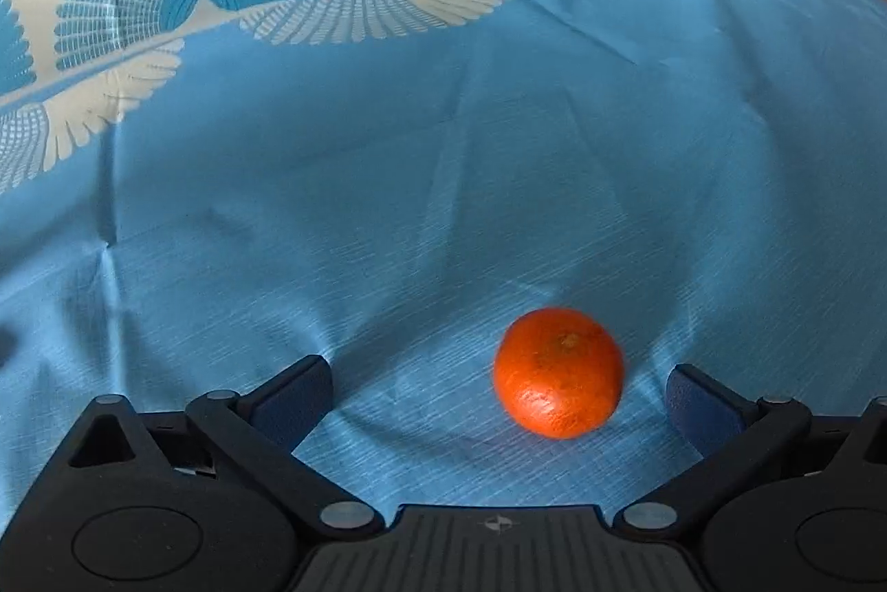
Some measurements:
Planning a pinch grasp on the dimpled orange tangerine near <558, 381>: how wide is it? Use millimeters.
About 35 millimetres.
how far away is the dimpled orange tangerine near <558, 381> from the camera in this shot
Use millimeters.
About 124 millimetres from the camera.
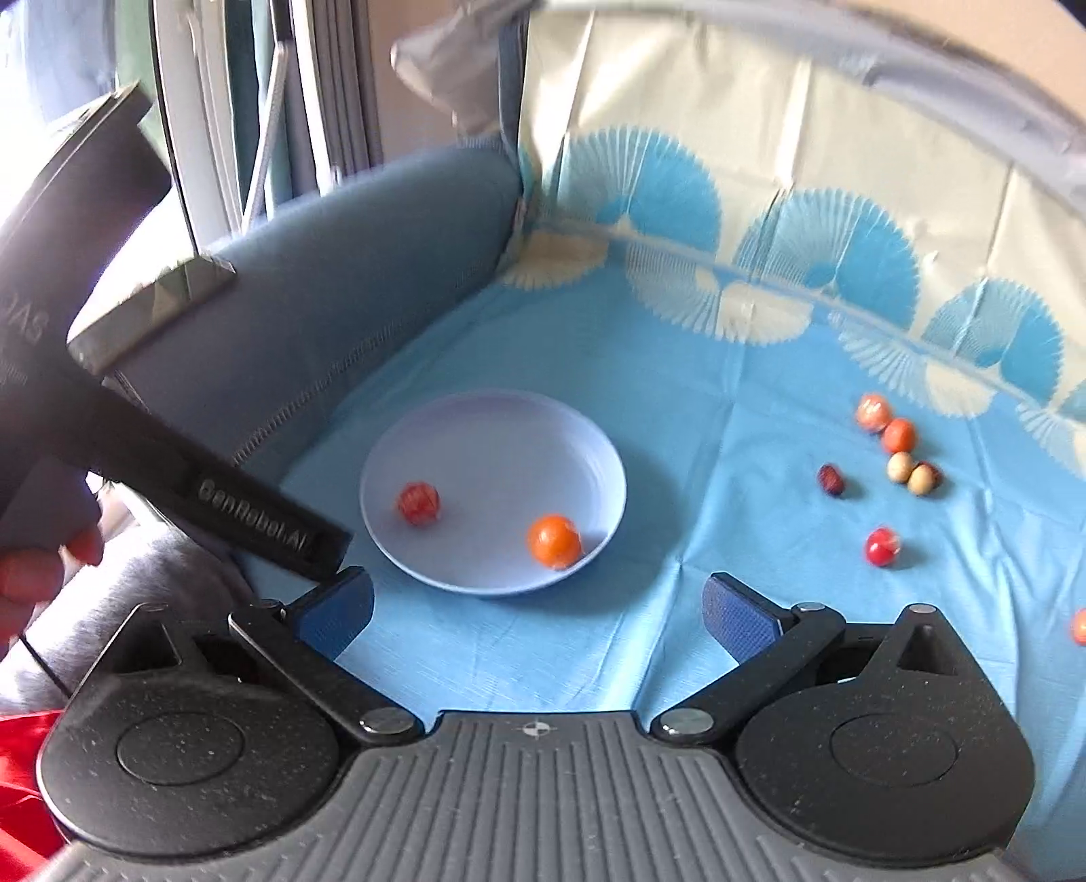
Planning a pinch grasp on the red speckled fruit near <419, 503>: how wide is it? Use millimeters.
About 33 millimetres.
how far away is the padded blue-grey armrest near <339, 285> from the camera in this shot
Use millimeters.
About 437 millimetres from the camera.
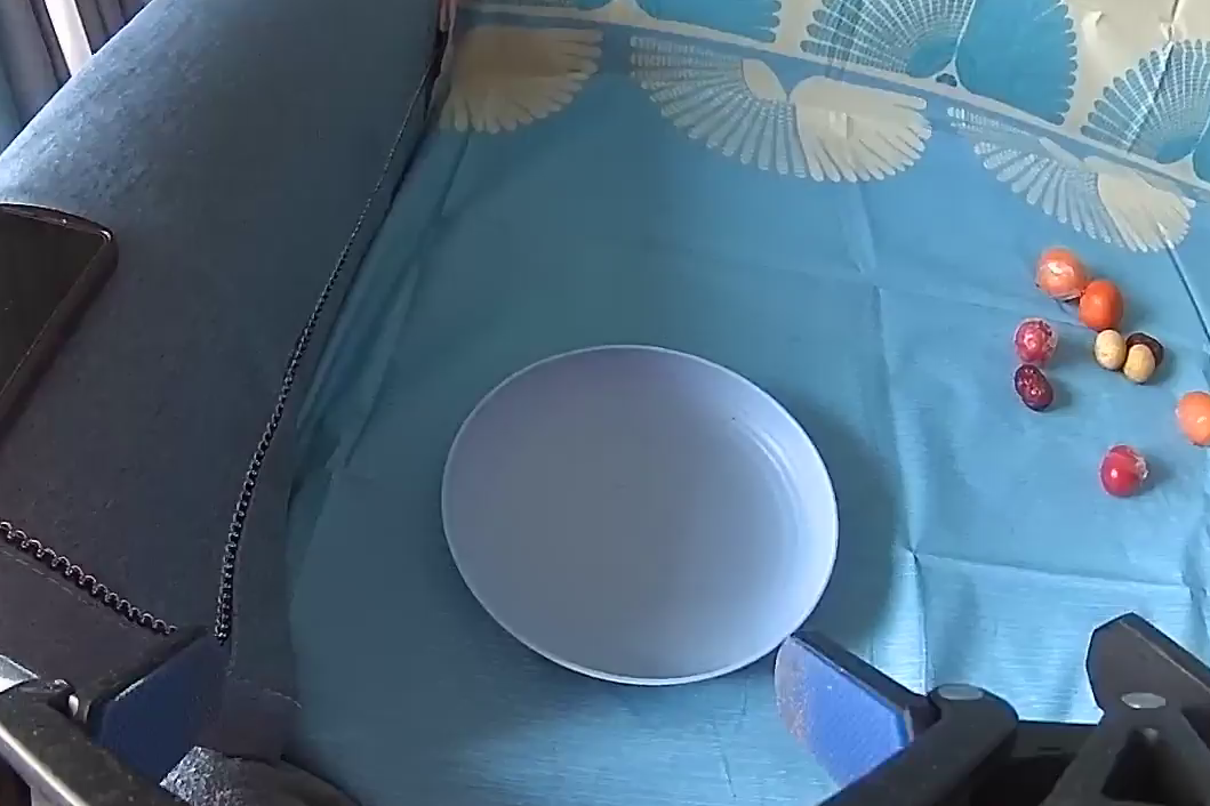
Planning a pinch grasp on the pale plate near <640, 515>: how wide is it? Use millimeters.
About 200 millimetres.
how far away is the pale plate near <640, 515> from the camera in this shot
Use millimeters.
About 431 millimetres from the camera.
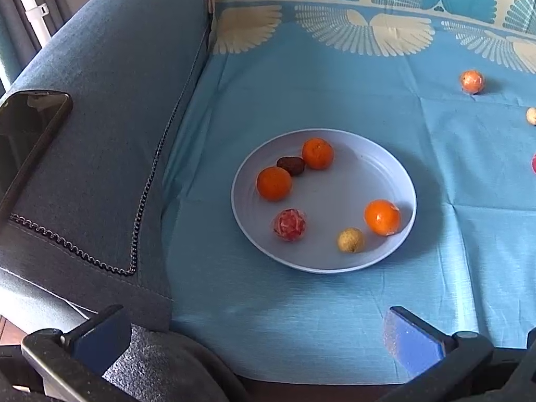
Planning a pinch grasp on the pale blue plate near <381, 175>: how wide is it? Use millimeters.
About 200 millimetres.
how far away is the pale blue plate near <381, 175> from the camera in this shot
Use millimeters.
About 435 millimetres from the camera.
